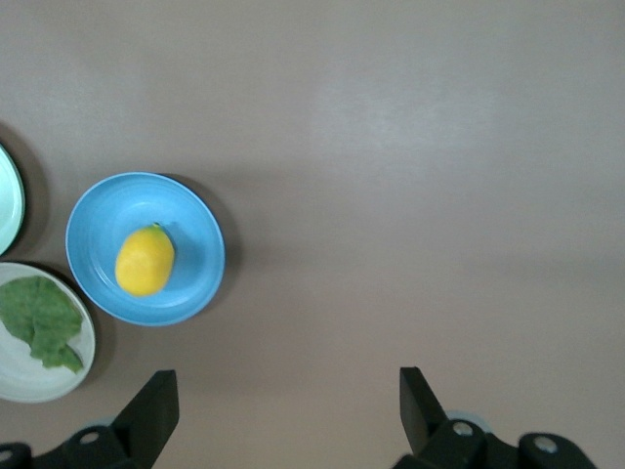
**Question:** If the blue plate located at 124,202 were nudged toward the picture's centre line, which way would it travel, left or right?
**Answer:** right

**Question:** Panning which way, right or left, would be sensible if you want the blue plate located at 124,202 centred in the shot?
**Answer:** left

